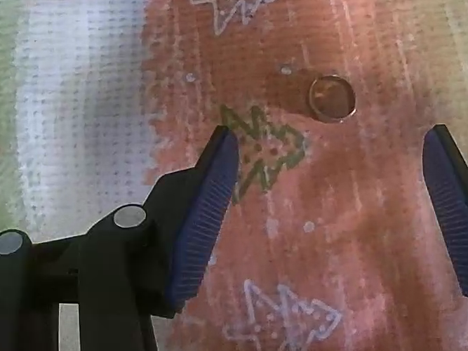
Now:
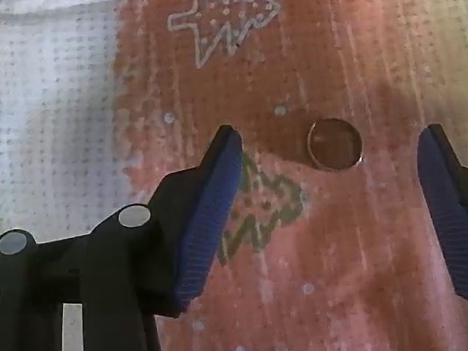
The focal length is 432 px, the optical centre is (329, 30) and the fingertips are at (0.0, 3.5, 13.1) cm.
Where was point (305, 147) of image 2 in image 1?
[307, 101]
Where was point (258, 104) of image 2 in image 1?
[268, 65]
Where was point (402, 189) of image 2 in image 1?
[391, 139]
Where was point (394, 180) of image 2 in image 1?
[384, 131]
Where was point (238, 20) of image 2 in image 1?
out of view
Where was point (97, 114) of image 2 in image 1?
[127, 75]
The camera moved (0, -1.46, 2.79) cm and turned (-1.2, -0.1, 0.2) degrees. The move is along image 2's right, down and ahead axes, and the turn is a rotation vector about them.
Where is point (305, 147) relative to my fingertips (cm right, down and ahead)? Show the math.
Same point in image 1: (307, 101)
Lens distortion: small
Corrected for the turn = (307, 101) rotated by (1.2, 0.1, -0.2) degrees = (308, 92)
Parallax in y = 92 - 147 = -55 px
Pixels from centre = 92 - 30 = 62 px
Depth = (focal length · move down - pixels from centre · move ahead) / parallax = (432 · (-1.46) - 62 · 2.79) / (-55) = (-630.72 - 172.98) / (-55) = -803.7 / (-55) = 14.6 cm
Right of the camera = (x - centre x) · depth / focal length = (305 - 329) · 14.6 / 432 = -0.8 cm
Down from the camera = (y - centre y) · depth / focal length = (147 - 30) · 14.6 / 432 = 4.0 cm
From the fingertips = (right, down, depth) - fingertips = (-0.8, 4.0, 14.6) - (0.0, 3.5, 13.1) = (-0.8, 0.5, 1.5) cm
Between the fingers? maybe
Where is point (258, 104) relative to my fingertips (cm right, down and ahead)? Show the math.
Same point in image 1: (268, 65)
Lens distortion: small
Corrected for the turn = (268, 65) rotated by (1.2, 0.1, -0.2) degrees = (269, 56)
Parallax in y = 56 - 104 = -48 px
Pixels from centre = 56 - 30 = 26 px
Depth = (focal length · move down - pixels from centre · move ahead) / parallax = (432 · (-1.46) - 26 · 2.79) / (-48) = (-630.72 - 72.54) / (-48) = -703.26 / (-48) = 14.7 cm
Right of the camera = (x - centre x) · depth / focal length = (258 - 329) · 14.7 / 432 = -2.4 cm
Down from the camera = (y - centre y) · depth / focal length = (104 - 30) · 14.7 / 432 = 2.5 cm
From the fingertips = (right, down, depth) - fingertips = (-2.4, 2.5, 14.7) - (0.0, 3.5, 13.1) = (-2.4, -1.0, 1.6) cm
Between the fingers? no
